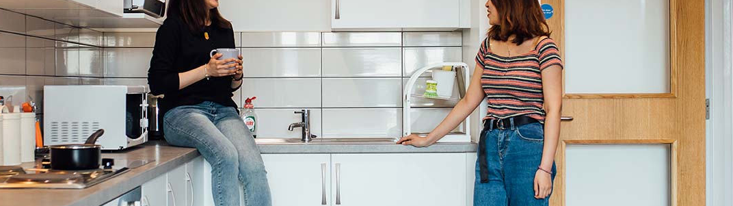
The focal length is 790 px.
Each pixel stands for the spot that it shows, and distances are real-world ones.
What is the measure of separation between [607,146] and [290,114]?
1361 millimetres

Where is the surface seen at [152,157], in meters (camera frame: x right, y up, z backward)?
(-0.66, -0.17, -2.42)

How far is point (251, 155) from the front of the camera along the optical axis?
2.71 metres

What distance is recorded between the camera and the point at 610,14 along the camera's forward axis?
3.32 meters

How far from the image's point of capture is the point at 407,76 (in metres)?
3.54

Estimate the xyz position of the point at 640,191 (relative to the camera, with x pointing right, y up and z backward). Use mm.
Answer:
(1150, -371, -3359)

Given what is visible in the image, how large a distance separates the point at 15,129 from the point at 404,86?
5.85 feet

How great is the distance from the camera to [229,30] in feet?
9.77

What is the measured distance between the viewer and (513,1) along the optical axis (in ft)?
8.17

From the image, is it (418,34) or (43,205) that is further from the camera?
(418,34)

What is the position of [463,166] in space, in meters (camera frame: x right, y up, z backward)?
(0.37, -0.25, -3.06)

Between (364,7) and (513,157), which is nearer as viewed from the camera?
(513,157)

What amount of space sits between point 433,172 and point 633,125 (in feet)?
2.80

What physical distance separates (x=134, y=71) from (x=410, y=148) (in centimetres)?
131

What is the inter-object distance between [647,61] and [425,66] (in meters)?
0.93

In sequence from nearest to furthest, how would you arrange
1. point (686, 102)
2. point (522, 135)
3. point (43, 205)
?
point (43, 205), point (522, 135), point (686, 102)

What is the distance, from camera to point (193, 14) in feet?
9.10

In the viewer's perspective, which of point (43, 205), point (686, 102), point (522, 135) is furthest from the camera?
point (686, 102)

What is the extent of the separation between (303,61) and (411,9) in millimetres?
568

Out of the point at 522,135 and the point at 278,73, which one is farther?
the point at 278,73

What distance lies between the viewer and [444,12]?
3.25 m

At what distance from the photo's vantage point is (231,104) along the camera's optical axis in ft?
9.65

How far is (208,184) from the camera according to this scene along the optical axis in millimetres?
2962
